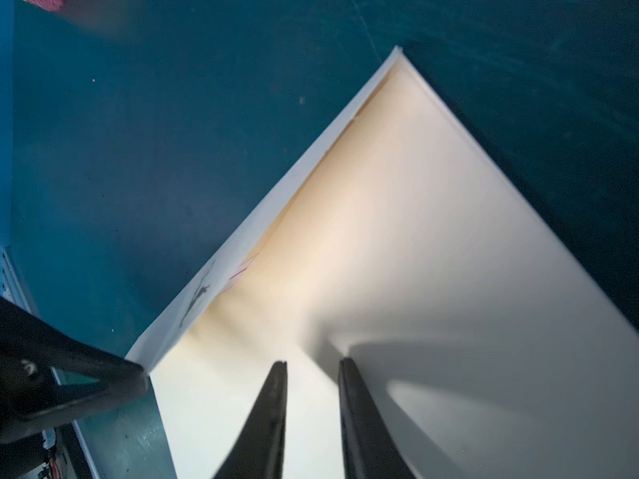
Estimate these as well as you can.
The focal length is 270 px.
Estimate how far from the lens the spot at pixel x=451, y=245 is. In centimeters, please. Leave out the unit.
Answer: 7.8
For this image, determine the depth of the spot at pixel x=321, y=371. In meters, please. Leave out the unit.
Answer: 0.107
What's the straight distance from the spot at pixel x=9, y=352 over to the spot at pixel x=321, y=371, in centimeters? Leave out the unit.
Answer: 12.7
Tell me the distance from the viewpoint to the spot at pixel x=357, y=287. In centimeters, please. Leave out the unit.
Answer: 9.5
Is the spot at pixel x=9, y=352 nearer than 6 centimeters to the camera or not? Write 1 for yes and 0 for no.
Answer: 0
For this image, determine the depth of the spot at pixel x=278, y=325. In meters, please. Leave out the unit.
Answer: 0.116
